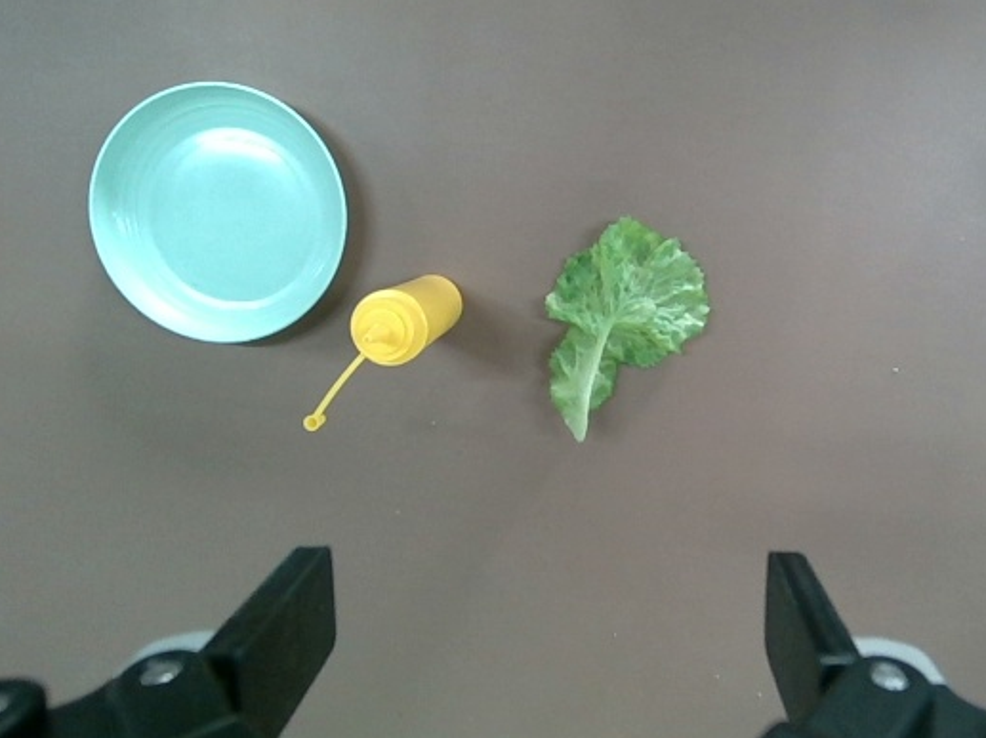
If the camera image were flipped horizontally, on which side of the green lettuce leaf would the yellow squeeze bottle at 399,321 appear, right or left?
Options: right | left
right
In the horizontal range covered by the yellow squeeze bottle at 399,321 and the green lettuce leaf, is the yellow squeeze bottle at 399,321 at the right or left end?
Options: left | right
left
